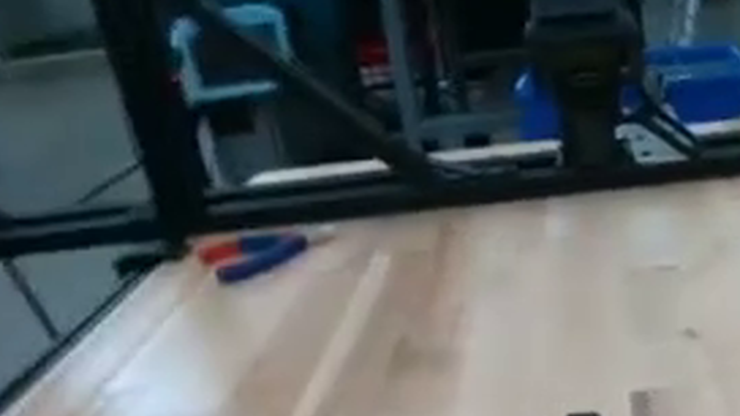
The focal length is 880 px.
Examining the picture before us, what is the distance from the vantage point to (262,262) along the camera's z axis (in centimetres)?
68.6

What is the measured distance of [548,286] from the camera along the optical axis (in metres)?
0.560

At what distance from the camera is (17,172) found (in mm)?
4447

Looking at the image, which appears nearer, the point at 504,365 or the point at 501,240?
the point at 504,365

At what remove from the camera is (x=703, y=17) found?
189.74 inches

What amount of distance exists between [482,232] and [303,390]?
0.769 feet

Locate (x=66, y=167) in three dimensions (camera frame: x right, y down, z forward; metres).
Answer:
(-1.348, -0.167, 4.353)

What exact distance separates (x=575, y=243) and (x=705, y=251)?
3.82 inches

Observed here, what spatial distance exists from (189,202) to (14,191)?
3626 millimetres

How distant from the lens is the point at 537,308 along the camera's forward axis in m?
0.532

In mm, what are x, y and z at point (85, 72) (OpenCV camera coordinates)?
(-1796, -856, 6254)

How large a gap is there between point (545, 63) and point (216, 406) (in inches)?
14.83

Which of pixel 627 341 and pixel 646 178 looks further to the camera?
pixel 646 178

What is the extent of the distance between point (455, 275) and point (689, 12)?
14.083ft

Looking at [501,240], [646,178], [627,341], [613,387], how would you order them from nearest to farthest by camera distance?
1. [613,387]
2. [627,341]
3. [501,240]
4. [646,178]

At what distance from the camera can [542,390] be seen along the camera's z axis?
44.0cm

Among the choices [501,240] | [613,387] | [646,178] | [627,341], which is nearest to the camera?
[613,387]

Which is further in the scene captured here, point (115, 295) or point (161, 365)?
point (115, 295)

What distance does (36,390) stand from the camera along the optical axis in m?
0.567

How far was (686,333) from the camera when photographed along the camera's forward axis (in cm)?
46.3

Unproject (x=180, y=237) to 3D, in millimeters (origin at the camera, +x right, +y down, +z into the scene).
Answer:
(-159, 28, 805)

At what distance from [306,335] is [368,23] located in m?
2.190

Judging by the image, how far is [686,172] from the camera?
2.292ft
